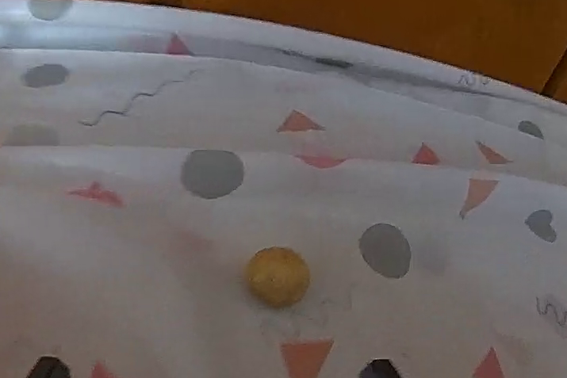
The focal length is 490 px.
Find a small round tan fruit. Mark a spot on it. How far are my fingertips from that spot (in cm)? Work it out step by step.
Where the fingertips would meet: pixel (211, 358), depth ≈ 13.1 cm
Small round tan fruit: pixel (277, 273), depth ≈ 20.1 cm
Ahead = object depth - fingertip depth = 20.1 - 13.1 = 7.0 cm
Right of the fingertips ≈ 2.7 cm
Down from the fingertips ≈ -1.8 cm
Straight-line distance = sqrt(ahead^2 + right^2 + down^2) = sqrt(7.0^2 + 2.7^2 + (-1.8)^2) = 7.7 cm
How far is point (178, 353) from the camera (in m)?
0.185
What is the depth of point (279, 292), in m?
0.201
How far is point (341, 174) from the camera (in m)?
0.245
